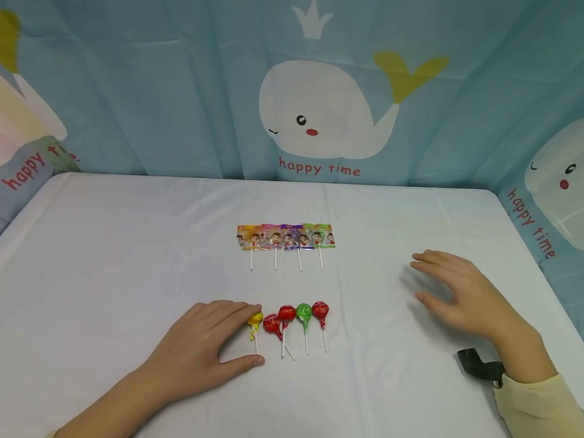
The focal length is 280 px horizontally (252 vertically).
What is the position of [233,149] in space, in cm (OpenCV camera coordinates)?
(-11.7, -15.8, 59.4)

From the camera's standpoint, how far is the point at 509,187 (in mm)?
606

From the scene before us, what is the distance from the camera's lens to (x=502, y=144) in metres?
0.57

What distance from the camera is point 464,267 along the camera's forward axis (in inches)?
16.11

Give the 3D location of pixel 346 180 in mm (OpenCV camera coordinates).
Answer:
(129, -101, 654)

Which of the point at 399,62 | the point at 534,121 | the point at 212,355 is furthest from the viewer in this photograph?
the point at 534,121

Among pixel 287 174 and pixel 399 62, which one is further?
pixel 287 174

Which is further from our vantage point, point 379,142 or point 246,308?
point 379,142

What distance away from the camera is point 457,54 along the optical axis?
1.309 feet

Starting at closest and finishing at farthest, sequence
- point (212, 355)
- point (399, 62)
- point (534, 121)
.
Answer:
point (212, 355) → point (399, 62) → point (534, 121)

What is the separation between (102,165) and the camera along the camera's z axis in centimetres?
64.1

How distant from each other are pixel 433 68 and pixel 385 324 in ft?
1.50

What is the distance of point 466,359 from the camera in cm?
38.9

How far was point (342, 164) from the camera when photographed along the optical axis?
610 millimetres

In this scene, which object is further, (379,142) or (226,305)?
(379,142)

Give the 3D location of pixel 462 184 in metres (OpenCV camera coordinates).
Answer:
(0.441, -0.101, 0.687)

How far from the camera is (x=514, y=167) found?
0.59 m

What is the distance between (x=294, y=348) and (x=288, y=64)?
1.591 feet

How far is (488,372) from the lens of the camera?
361 mm

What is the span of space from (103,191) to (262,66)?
17.05 inches

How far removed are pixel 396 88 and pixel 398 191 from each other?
27.6cm

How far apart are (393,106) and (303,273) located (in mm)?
364

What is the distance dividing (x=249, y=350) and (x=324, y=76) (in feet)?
1.58
